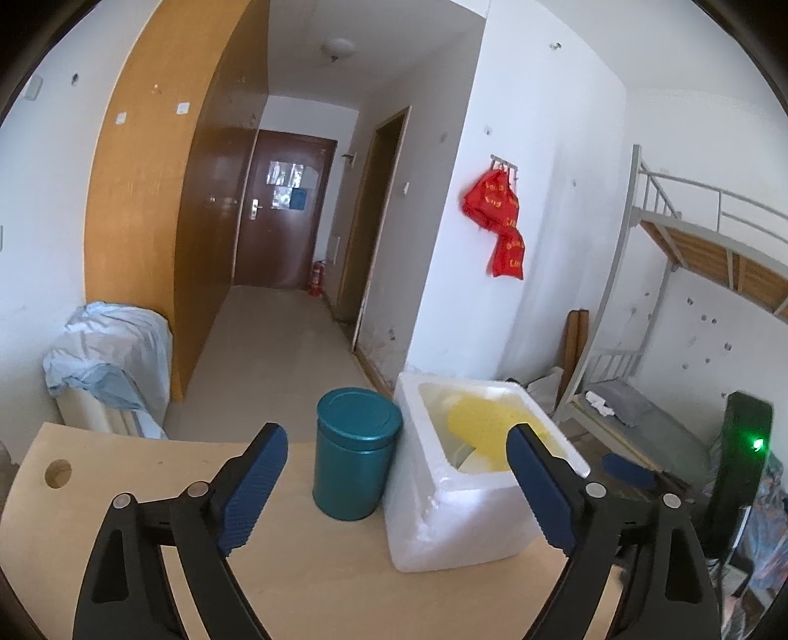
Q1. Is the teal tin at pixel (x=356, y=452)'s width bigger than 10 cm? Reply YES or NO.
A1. NO

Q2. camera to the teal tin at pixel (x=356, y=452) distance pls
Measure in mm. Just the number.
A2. 270

